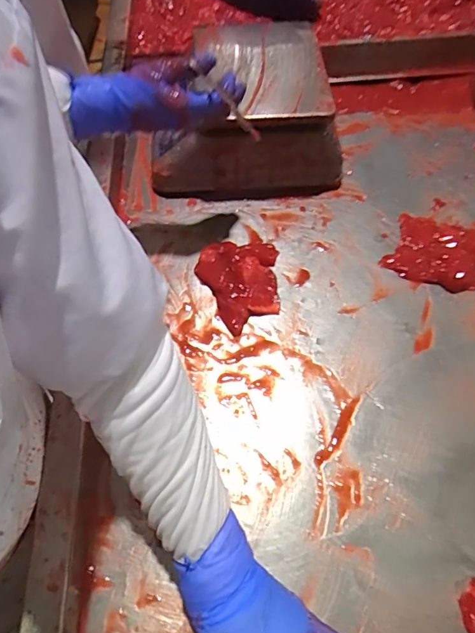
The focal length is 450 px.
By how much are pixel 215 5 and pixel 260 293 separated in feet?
1.966

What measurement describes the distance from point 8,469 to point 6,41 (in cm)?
30.5

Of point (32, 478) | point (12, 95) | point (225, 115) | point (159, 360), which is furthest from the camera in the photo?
point (225, 115)

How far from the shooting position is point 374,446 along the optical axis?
50.1 centimetres

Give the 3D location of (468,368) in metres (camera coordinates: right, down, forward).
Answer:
(0.280, 0.063, 0.547)

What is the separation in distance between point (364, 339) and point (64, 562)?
410 mm

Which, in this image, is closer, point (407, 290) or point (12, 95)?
point (12, 95)

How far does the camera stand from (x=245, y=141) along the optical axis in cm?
61.7

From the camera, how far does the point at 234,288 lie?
1.916 feet

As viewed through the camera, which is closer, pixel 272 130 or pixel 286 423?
pixel 286 423

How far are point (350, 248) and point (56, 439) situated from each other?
0.456m

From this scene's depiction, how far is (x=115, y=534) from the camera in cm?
45.5

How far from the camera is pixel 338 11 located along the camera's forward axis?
0.855m

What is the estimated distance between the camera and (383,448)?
0.499 m

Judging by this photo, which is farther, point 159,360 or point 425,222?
point 425,222

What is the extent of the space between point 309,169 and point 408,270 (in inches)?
8.06

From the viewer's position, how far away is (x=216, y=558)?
37.0 cm

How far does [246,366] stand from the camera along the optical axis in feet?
1.789

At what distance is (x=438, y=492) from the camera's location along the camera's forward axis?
0.476 m

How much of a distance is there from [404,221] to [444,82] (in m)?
0.326

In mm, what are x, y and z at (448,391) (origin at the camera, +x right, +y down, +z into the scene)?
(249, 89, 532)

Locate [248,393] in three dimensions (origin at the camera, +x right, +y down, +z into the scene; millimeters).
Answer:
(13, 91, 530)

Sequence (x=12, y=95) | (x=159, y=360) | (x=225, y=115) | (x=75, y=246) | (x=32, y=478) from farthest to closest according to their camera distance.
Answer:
(x=225, y=115) > (x=32, y=478) > (x=159, y=360) > (x=75, y=246) > (x=12, y=95)
